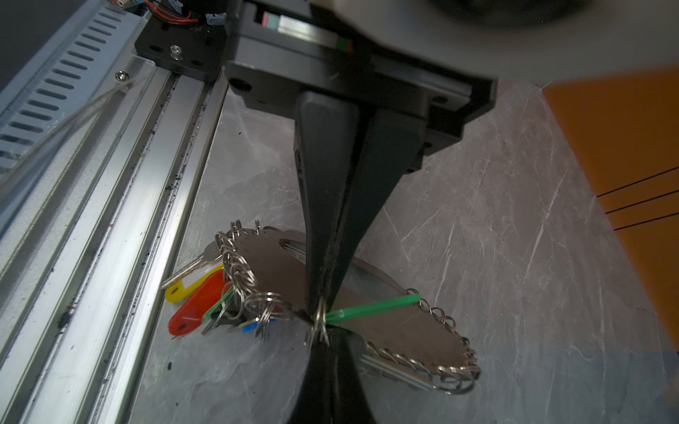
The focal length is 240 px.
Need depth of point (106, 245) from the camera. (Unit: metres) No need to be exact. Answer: Depth: 0.16 m.
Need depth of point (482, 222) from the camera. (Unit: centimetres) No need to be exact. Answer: About 32 cm.
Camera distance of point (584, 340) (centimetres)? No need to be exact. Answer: It's about 30 cm away.
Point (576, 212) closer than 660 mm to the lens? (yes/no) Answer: yes
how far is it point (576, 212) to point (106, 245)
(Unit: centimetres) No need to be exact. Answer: I get 65 cm.
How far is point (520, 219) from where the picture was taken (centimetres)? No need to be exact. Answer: About 35 cm.
